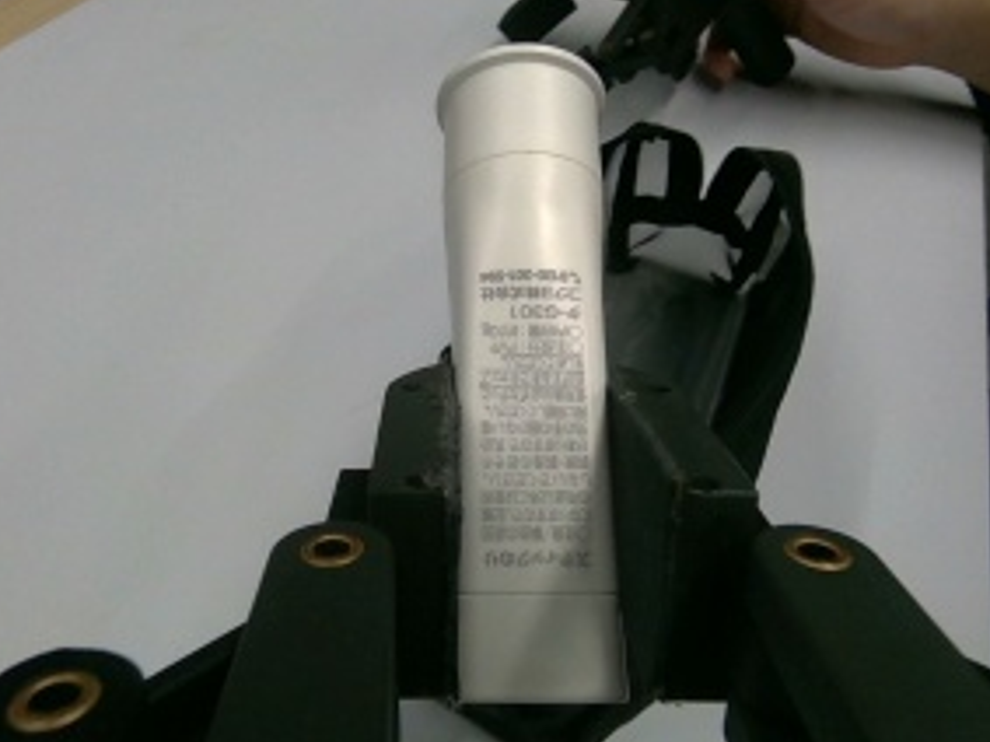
From the image, the width of the tube @ 529,376 is estimated at 1.9cm.
